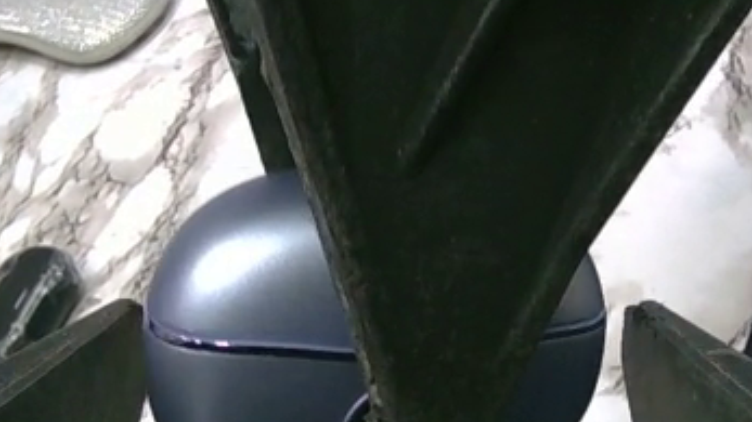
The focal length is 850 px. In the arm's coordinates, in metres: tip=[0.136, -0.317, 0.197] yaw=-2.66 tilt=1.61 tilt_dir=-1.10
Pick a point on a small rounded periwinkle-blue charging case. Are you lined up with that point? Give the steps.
Small rounded periwinkle-blue charging case: at (241, 338)
Spot straight below the gripper: (383, 324)
Error right in the picture ≈ -0.010 m
Error up in the picture ≈ -0.028 m
Picture right, in the arm's axes = (cos(yaw), sin(yaw)) = (cos(-2.66), sin(-2.66)) = (-0.886, -0.463)
Picture up, in the arm's axes = (-sin(yaw), cos(yaw)) = (0.463, -0.886)
Move = error right × picture right + error up × picture up = -0.010 × (-0.886, -0.463) + (-0.028) × (0.463, -0.886) = (-0.004, 0.029) m
Target = tip + move = (0.136, -0.317) + (-0.004, 0.029) = (0.132, -0.288) m
Distance to move = √((-0.004)² + 0.029²) = 0.029 m
Lined up (within 0.02 m)? 0.029 ≥ 0.02, so no
